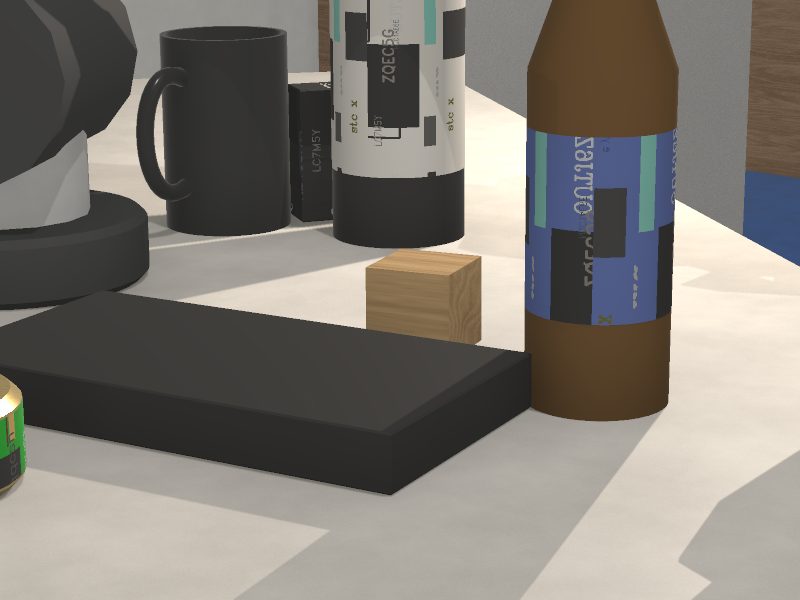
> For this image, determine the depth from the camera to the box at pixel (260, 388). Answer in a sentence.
The distance between the camera and the box at pixel (260, 388) comes out to 72.1 cm.
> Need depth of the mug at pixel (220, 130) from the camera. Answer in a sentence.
From the lens, the mug at pixel (220, 130) is about 106.8 cm away.
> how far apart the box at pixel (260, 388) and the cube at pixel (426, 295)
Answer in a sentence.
Measured point to point, the box at pixel (260, 388) and the cube at pixel (426, 295) are 13.3 cm apart.
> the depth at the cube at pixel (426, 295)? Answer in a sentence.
The distance between the camera and the cube at pixel (426, 295) comes out to 83.1 cm.
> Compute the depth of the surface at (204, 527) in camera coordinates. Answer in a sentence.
As far as I can tell, the surface at (204, 527) is 64.7 cm from the camera.
